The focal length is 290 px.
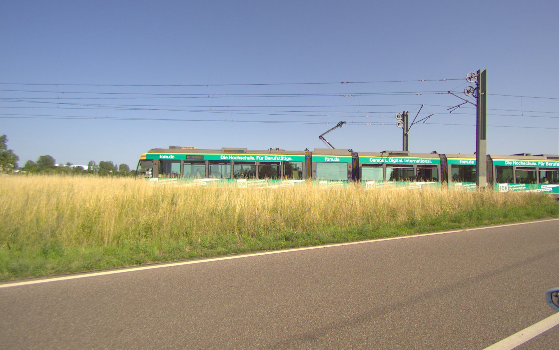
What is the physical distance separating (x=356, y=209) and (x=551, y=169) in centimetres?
2466

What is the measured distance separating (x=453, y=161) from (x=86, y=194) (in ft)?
73.9

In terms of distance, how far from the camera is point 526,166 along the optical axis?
2405 centimetres

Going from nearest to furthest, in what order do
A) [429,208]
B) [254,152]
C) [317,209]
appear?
1. [317,209]
2. [429,208]
3. [254,152]

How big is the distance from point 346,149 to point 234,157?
27.0ft

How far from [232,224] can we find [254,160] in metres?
15.5

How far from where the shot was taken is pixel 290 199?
36.0ft

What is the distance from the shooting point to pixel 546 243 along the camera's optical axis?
6.69 meters

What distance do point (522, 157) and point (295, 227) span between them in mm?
22310

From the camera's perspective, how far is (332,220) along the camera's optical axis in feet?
29.6

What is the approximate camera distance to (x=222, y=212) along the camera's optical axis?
903cm

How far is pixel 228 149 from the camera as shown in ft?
68.2

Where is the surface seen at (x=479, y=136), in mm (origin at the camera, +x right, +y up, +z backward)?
(11068, 2165, -16019)

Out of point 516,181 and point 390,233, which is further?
point 516,181

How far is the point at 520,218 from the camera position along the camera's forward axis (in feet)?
34.3

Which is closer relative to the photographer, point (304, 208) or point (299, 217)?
point (299, 217)

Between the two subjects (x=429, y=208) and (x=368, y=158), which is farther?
(x=368, y=158)

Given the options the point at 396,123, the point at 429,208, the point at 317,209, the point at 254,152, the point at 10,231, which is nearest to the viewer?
the point at 10,231

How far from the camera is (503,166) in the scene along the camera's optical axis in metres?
23.8

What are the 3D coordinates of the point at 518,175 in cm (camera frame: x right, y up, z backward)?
(1766, 12, -2133)

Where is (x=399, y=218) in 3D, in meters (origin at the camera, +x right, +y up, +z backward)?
(4.01, -1.35, -9.76)

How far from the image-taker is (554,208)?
499 inches

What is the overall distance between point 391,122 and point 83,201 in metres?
23.6
